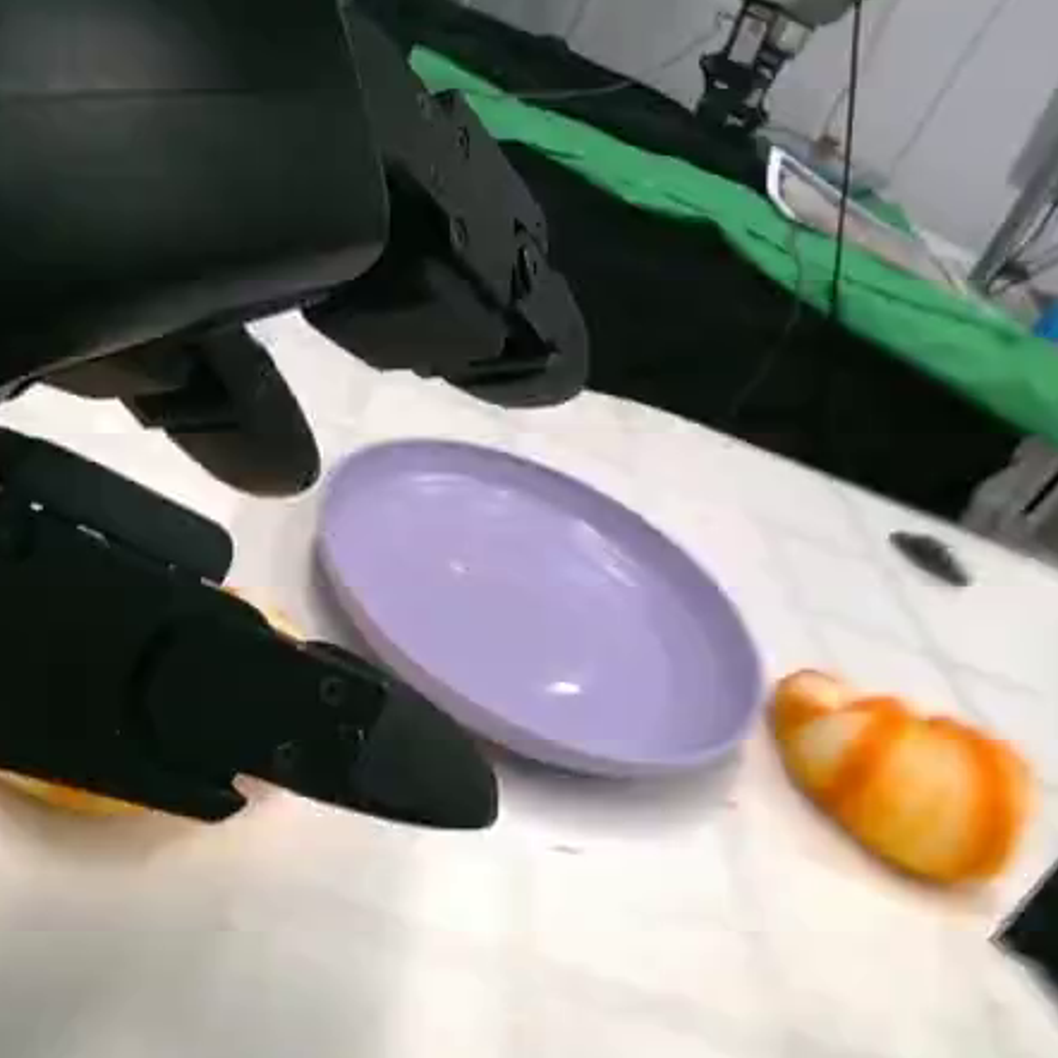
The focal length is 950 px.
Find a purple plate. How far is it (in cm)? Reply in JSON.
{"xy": [523, 599], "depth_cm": 41.5}
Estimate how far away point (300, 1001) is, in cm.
23.6
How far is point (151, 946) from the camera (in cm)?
23.4
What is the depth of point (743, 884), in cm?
32.4
